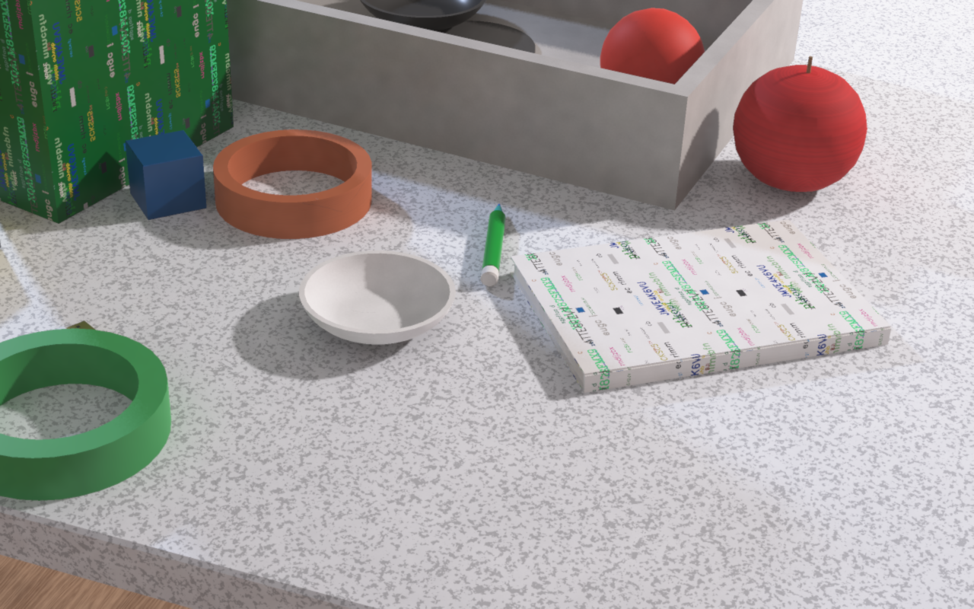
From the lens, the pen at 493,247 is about 86.9 centimetres away.
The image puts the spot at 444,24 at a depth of 111.3 centimetres.
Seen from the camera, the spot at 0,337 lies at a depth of 79.3 centimetres.
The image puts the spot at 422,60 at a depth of 96.0 centimetres.
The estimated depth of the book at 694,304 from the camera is 82.3 centimetres.
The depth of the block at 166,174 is 89.0 centimetres.
